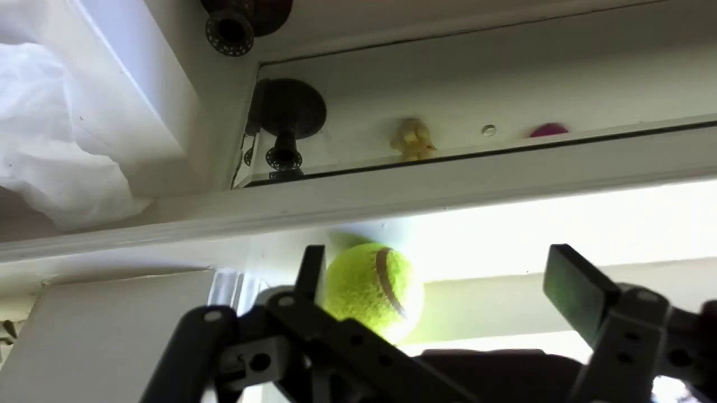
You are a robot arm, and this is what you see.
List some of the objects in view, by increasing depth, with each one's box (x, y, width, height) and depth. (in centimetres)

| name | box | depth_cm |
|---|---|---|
| yellow tennis ball | [322, 243, 101, 100] | 22.6 |
| white plastic bag | [0, 44, 150, 186] | 25.4 |
| small yellow figurine | [390, 118, 46, 44] | 52.7 |
| pink round object | [530, 123, 39, 15] | 56.2 |

